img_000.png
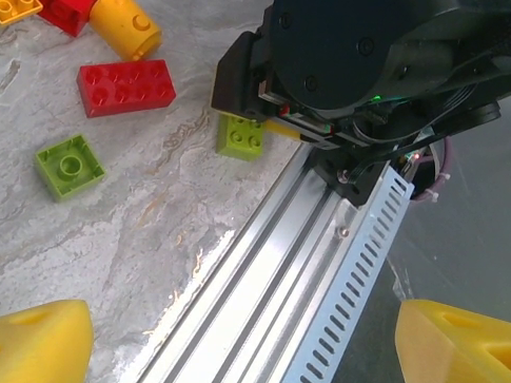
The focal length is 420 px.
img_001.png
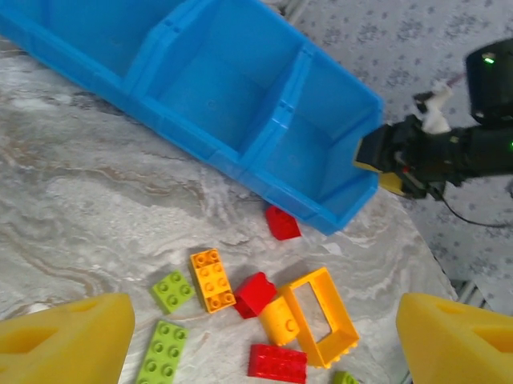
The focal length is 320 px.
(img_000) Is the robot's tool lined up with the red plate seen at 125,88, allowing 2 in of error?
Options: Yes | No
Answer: No
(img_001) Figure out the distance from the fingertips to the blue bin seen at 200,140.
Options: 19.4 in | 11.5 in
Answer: 11.5 in
